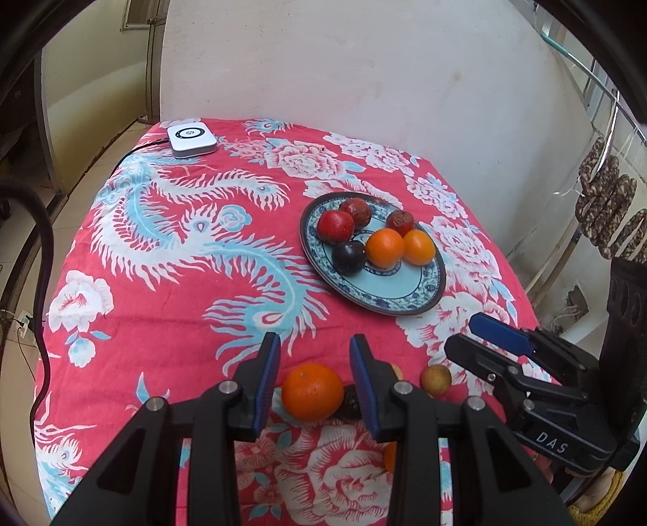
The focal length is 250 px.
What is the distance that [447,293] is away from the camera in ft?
0.740

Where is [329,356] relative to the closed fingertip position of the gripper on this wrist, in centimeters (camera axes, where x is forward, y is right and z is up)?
(2.8, 1.2, -1.8)

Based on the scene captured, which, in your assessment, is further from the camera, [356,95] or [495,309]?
[356,95]

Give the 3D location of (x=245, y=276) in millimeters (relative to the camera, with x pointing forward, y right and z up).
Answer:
(179, -50, 0)

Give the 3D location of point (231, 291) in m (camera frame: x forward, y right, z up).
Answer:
(0.169, -0.057, -0.010)

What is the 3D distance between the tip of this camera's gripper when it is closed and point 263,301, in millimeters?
55

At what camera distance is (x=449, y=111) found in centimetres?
37.2

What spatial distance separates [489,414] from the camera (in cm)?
5.5

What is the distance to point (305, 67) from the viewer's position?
29.2 centimetres

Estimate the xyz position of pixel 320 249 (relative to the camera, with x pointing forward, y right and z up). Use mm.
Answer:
(206, 7, 23)

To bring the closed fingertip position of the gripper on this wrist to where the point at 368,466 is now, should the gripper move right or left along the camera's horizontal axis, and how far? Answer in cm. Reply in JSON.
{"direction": "right", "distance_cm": 3.5}

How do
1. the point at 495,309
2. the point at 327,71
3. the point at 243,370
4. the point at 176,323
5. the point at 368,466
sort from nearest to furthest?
the point at 243,370 → the point at 368,466 → the point at 176,323 → the point at 495,309 → the point at 327,71

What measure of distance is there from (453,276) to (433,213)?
0.394 ft

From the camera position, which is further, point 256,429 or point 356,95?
point 356,95

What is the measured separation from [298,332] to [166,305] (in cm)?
9.3

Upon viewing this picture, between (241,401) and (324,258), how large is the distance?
0.472ft

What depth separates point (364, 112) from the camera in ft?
1.227

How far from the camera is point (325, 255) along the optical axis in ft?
0.675

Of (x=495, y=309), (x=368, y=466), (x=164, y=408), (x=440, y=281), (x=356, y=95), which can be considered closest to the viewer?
(x=164, y=408)

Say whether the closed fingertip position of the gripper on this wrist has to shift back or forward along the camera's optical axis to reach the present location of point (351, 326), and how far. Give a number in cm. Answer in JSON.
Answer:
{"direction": "forward", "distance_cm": 4.6}

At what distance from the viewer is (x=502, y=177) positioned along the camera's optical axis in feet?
1.726

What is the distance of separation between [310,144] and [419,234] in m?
0.236

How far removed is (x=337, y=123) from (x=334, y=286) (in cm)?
35.8

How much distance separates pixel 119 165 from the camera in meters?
0.222

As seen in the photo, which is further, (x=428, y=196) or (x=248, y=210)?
(x=428, y=196)

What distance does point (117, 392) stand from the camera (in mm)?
103

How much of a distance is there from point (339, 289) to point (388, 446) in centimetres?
11.3
